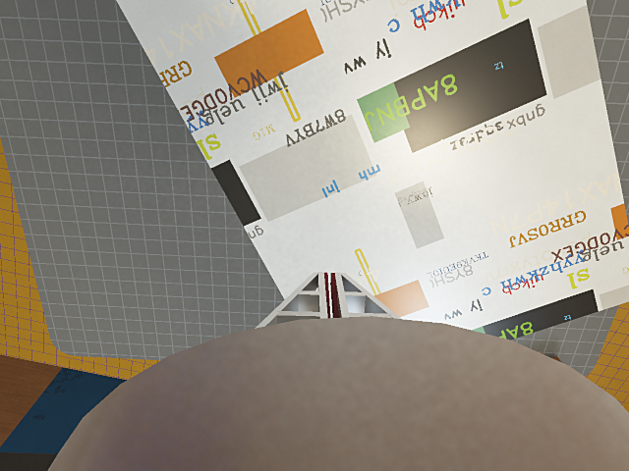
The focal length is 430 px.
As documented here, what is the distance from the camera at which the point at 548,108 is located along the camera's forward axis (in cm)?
23.7

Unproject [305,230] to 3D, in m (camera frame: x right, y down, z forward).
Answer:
(-0.006, -0.003, 0.267)

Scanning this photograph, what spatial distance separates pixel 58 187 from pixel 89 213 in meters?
0.023

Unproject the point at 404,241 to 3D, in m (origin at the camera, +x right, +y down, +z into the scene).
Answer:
(0.055, 0.004, 0.270)

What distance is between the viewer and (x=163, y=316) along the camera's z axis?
0.293 meters

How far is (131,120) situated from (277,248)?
0.370ft

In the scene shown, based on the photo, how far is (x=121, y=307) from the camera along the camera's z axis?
29.1cm

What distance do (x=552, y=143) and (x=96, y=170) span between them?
0.261m

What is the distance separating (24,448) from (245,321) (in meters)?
0.474

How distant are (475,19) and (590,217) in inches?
5.31

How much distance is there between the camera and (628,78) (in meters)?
0.232

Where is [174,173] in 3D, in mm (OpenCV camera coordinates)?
(-83, -37, 252)

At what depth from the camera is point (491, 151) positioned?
0.247 m

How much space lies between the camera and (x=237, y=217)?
0.865 feet

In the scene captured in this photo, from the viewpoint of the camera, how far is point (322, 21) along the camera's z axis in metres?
0.220

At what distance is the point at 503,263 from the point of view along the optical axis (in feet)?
0.904

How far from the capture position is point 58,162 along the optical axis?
0.250 m
